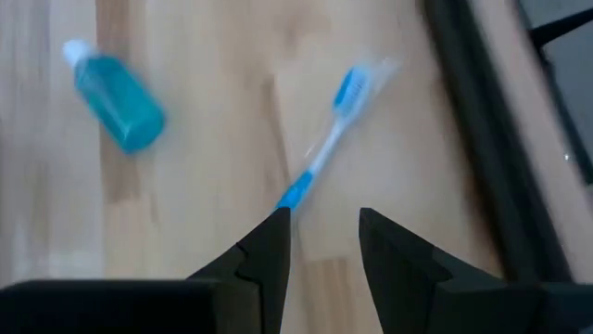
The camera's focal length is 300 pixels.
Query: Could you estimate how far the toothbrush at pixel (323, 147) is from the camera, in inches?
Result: Around 6.9 in
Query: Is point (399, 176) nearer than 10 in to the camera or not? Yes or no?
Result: Yes
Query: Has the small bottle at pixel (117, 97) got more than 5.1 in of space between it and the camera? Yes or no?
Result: Yes
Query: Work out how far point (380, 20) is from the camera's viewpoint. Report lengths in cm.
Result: Around 18.2 cm
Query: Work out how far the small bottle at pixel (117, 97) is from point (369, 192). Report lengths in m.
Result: Around 0.170 m
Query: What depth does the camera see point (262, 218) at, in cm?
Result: Around 17.6 cm
